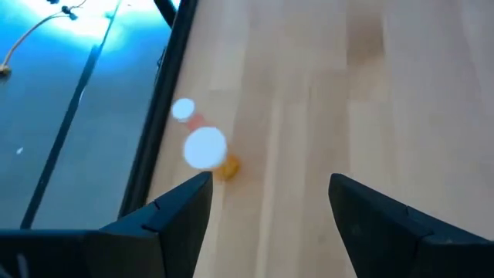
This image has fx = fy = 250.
How far is the white cap near (204, 145) from where the fingertips are in cm? No need to be exact. Say it as you would aloud.
Answer:
Fifteen centimetres.
